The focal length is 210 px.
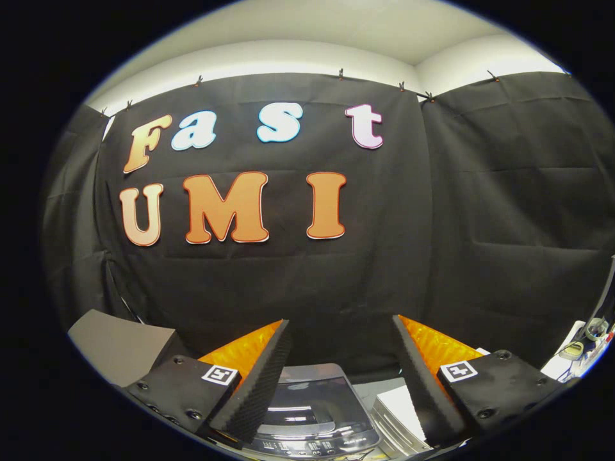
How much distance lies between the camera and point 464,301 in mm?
768

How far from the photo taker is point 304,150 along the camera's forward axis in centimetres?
86.2

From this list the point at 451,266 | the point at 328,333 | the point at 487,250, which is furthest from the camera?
the point at 328,333

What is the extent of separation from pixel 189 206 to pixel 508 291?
1544 mm

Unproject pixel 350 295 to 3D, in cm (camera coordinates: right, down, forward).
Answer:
(20.5, 36.9, 95.7)

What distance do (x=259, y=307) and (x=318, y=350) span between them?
44.9cm

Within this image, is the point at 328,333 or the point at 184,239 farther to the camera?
the point at 328,333

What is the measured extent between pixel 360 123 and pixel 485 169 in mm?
678

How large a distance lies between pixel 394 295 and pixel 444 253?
362 millimetres

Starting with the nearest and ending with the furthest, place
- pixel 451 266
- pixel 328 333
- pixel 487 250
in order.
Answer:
pixel 487 250
pixel 451 266
pixel 328 333

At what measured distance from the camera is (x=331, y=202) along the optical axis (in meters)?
0.903

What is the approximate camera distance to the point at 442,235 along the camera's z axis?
0.876 m

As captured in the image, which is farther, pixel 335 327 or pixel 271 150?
pixel 335 327

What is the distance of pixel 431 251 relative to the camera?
937mm

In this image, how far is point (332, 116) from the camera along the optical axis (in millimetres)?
862

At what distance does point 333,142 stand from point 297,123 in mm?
204

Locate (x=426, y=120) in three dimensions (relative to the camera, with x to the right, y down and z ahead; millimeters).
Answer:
(660, -767, 893)

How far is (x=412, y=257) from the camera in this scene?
95.6cm

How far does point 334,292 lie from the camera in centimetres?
94.2

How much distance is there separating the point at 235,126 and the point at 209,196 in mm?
388

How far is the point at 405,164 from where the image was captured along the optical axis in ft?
3.018

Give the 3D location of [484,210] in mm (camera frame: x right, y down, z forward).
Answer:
(808, -117, 687)
